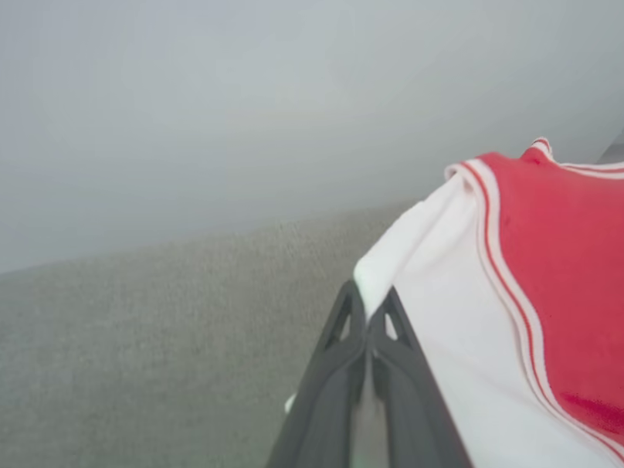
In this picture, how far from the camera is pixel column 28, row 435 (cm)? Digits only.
19.5
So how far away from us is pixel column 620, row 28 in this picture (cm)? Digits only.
35.4
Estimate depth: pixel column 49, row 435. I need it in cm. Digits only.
19.5
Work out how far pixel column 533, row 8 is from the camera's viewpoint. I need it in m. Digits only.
0.333
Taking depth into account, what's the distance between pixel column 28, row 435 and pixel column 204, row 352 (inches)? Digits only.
3.3
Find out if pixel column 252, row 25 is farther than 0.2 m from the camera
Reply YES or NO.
YES.
